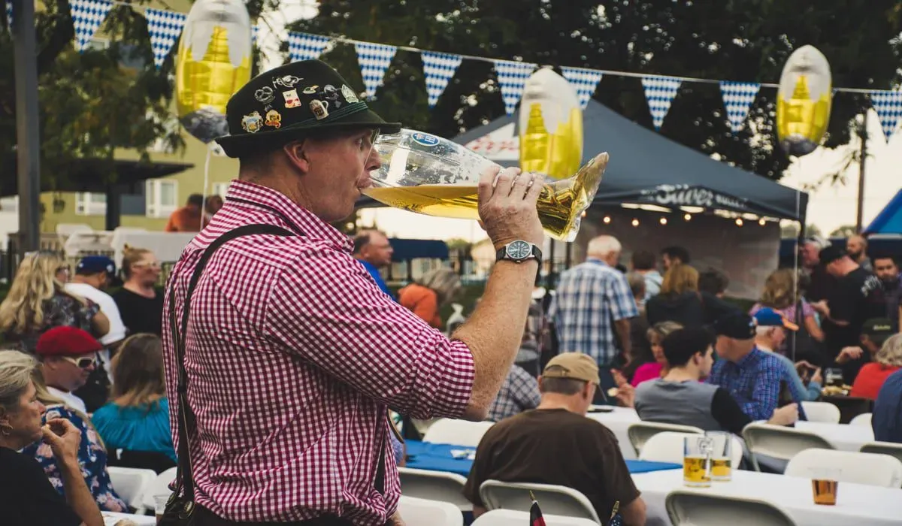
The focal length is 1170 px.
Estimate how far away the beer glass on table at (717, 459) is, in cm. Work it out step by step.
Edge pixels: (718, 431), (719, 480)
True span ≈ 21.6 cm
Span in pixels = √((719 − 718)² + (480 − 431)²) = 49 px
Distance = focal length × true span / span in pixels = 1170 × 21.6 / 49 = 515.8 cm
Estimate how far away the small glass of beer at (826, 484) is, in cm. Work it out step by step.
Edge pixels: (826, 467), (826, 505)
True span ≈ 15.0 cm
Span in pixels = 505 − 467 = 38 px
Distance = focal length × true span / span in pixels = 1170 × 15.0 / 38 = 461.8 cm
